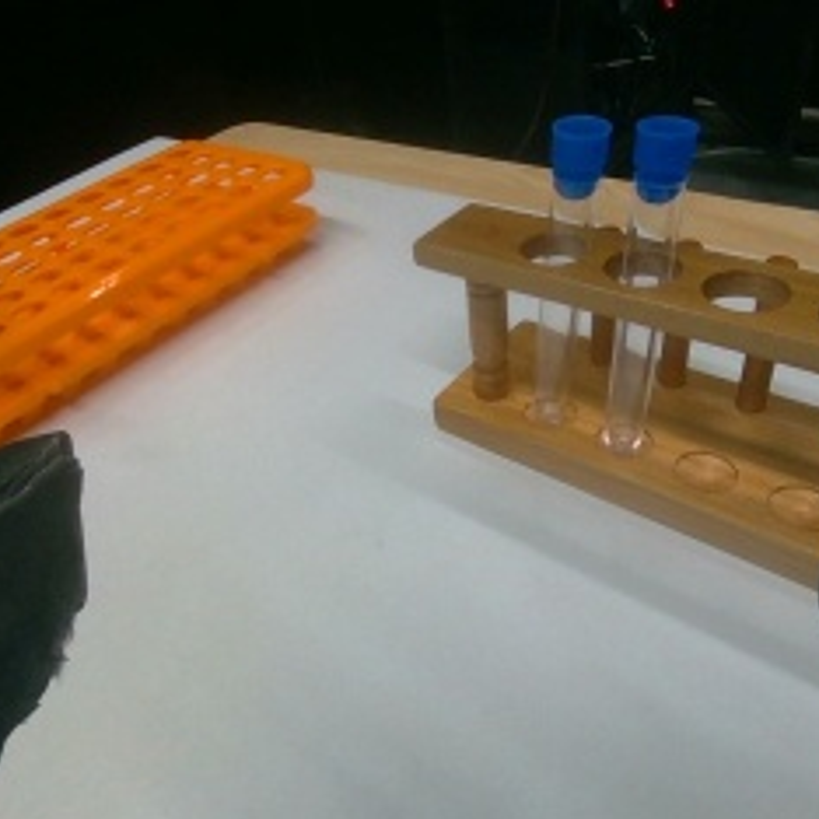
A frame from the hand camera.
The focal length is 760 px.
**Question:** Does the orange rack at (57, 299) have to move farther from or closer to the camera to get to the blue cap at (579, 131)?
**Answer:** closer

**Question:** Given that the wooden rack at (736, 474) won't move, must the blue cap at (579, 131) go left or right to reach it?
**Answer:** right

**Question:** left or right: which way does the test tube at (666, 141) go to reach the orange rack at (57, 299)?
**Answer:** left

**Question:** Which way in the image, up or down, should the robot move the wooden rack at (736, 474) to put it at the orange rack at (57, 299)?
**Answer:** up

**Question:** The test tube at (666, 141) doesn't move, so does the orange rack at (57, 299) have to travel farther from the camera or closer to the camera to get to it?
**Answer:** closer

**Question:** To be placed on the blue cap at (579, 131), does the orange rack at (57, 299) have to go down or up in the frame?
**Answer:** up

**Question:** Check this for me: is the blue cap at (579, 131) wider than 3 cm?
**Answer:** no

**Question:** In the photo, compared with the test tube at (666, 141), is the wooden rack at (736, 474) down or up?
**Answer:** down

